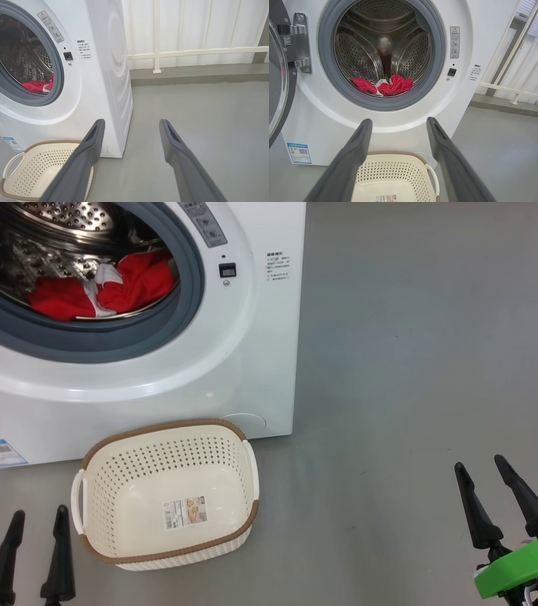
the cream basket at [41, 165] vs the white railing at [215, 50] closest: the cream basket
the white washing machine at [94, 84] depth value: 386 millimeters
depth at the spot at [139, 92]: 1070 millimeters
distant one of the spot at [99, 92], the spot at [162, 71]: the spot at [162, 71]
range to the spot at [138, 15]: 986 millimeters
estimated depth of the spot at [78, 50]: 338 millimeters
